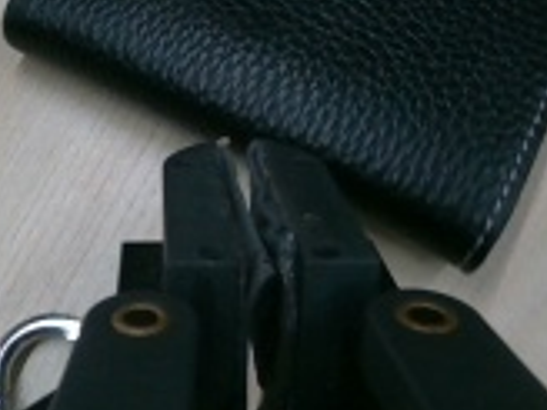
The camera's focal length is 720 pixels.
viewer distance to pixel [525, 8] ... 13.6 centimeters
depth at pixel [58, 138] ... 13.9 centimeters
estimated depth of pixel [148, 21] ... 13.2 centimeters
